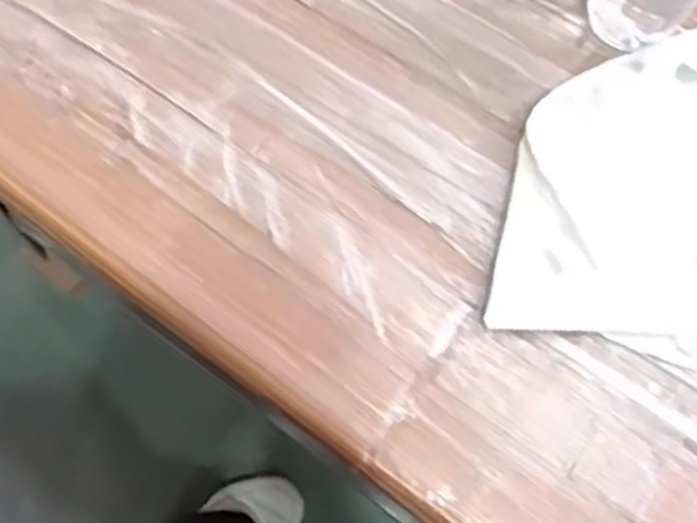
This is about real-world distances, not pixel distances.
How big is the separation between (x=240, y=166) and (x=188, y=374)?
33.47 inches

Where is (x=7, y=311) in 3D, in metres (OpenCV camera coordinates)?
(-0.527, 0.079, 1.329)

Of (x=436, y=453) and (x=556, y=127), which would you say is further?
(x=556, y=127)

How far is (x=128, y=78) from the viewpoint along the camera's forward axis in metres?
0.545

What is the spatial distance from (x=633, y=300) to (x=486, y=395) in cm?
10.1

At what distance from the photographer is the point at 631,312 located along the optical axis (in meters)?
0.531

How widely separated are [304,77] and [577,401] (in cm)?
24.6

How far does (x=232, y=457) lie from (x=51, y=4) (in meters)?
0.997

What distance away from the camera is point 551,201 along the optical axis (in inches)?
21.40

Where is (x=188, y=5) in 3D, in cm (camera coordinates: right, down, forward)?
(-10.4, -16.8, 56.4)

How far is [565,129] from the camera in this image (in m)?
0.555

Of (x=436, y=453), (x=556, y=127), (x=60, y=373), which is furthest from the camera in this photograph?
(x=60, y=373)

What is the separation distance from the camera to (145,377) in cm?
133.8

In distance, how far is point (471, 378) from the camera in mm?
518

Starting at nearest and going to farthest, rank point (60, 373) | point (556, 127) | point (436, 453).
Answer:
point (436, 453), point (556, 127), point (60, 373)

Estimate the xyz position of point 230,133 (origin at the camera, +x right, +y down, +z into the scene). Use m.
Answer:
(-0.073, -0.079, 0.543)

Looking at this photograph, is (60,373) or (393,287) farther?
(60,373)

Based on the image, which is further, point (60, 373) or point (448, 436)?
point (60, 373)

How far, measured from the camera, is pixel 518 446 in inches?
20.01

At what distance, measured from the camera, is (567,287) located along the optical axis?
533mm

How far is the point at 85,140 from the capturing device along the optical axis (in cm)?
53.2

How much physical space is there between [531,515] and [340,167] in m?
0.217

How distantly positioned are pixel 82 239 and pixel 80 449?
88.8 cm
